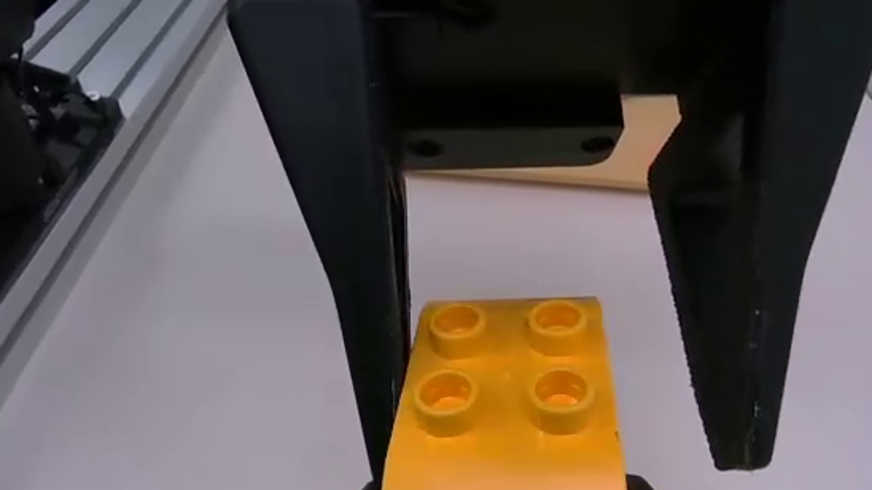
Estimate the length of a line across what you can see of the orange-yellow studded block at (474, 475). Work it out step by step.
True size ~ 3.1 cm
Edge pixels: (383, 477), (623, 473)
Apparent size = sqrt((623 - 383)**2 + (477 - 473)**2) = 240 px
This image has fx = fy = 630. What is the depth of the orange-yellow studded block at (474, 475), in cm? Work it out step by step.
Depth = focal length * true size / apparent size = 630 * 3.1 / 240 = 8.1 cm
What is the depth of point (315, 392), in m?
0.353
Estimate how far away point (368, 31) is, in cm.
8.8
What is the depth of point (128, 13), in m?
0.538
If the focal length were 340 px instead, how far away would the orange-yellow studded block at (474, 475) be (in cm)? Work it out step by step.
Depth = focal length * true size / apparent size = 340 * 3.1 / 240 = 4.4 cm
